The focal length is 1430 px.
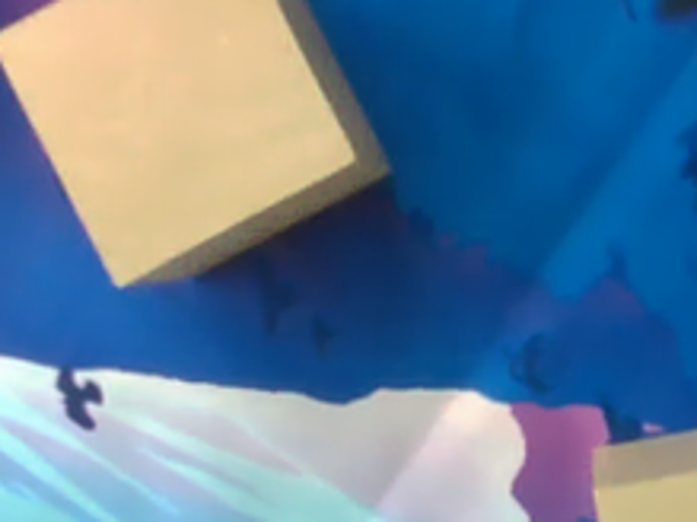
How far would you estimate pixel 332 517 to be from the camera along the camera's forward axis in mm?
367

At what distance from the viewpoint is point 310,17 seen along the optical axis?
35.0 centimetres

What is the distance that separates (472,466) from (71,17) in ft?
0.47

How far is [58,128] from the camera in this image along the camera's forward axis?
1.029 feet

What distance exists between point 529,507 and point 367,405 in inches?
1.89

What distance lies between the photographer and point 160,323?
1.222ft

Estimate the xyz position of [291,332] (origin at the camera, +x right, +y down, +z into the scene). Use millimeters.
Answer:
(-14, 18, 367)

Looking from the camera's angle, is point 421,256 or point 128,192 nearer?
point 128,192

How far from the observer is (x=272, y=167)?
30.6cm

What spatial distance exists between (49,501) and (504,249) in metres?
0.13

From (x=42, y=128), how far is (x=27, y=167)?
65mm

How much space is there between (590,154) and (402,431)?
84 millimetres

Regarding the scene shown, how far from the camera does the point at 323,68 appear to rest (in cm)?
32.7

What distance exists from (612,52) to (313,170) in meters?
0.09

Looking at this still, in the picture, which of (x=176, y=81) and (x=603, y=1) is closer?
(x=176, y=81)

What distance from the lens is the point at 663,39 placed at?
35.0 centimetres

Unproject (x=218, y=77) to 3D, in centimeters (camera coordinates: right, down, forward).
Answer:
(-2.7, -3.8, 30.8)

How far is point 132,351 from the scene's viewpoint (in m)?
0.37

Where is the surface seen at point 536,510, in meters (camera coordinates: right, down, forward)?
(0.047, 0.063, 0.359)

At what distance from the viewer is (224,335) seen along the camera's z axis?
1.214 ft
